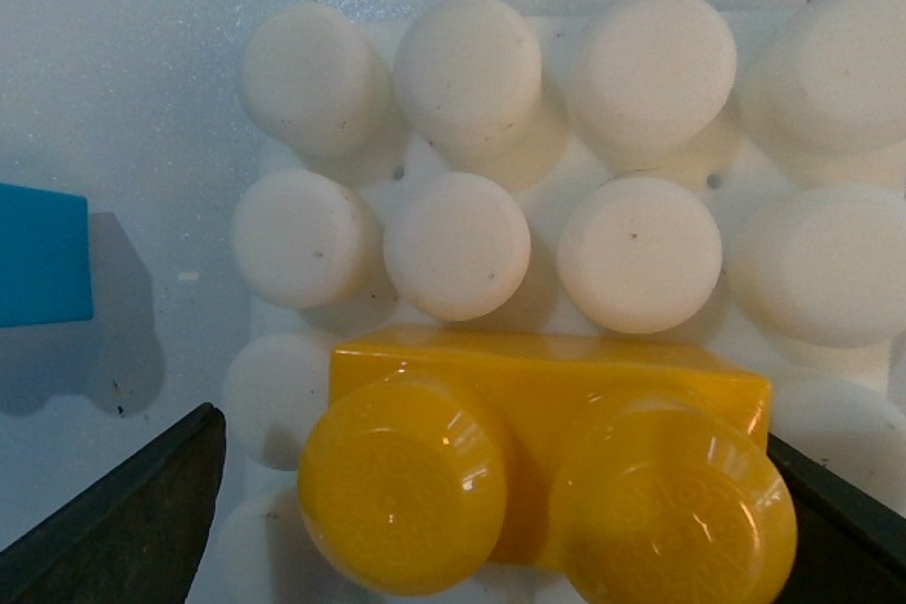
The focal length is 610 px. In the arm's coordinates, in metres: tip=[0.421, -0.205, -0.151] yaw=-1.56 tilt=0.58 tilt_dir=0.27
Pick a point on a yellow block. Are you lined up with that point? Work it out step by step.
Yellow block: at (602, 461)
Going straight down, the gripper lands at: (469, 433)
Error right in the picture ≈ 0.017 m
Error up in the picture ≈ 0.003 m
Picture right, in the arm's axes = (cos(yaw), sin(yaw)) = (cos(-1.56), sin(-1.56)) = (0.011, -1.000)
Picture up, in the arm's axes = (-sin(yaw), cos(yaw)) = (1.000, 0.011)
Move = error right * picture right + error up * picture up = 0.017 * (0.011, -1.000) + 0.003 * (1.000, 0.011) = (0.003, -0.017) m
Goal = tip + move = (0.421, -0.205) + (0.003, -0.017) = (0.424, -0.222) m
Distance to move = sqrt(0.003^2 + (-0.017)^2) = 0.017 m
Lined up (within 0.02 m)? 0.017 < 0.02, so yes
